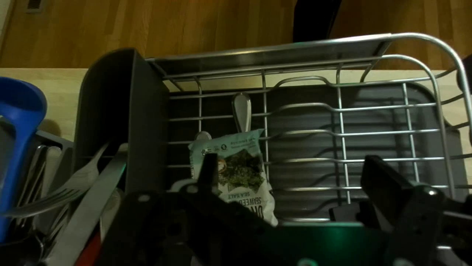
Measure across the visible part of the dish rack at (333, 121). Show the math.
Physical size ≈ 20.0 cm
Opposite edges: (267, 47), (277, 217)
Size in pixels = sqrt((277 - 267)^2 + (217 - 47)^2) = 170 px
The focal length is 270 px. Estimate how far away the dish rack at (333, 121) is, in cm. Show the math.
Distance = focal length * physical size / size in pixels = 270 * 20.0 / 170 = 31.8 cm
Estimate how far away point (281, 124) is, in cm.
34.6
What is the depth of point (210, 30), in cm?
147.4
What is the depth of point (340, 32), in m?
1.349
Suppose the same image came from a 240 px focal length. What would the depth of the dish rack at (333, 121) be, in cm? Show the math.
Distance = focal length * physical size / size in pixels = 240 * 20.0 / 170 = 28.2 cm
